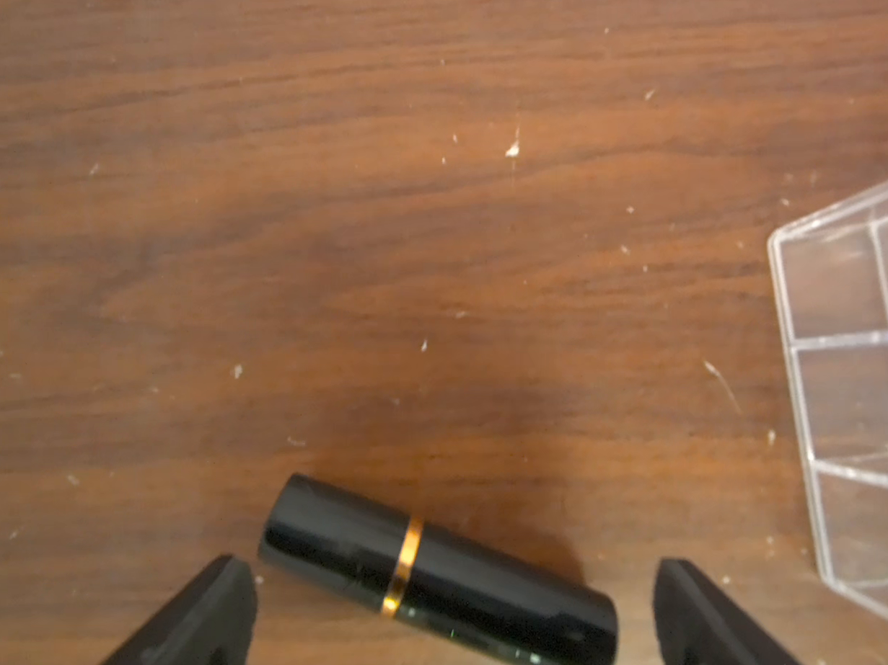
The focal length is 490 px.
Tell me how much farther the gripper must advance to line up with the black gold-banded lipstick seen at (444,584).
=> The black gold-banded lipstick seen at (444,584) is 0.006 m ahead.
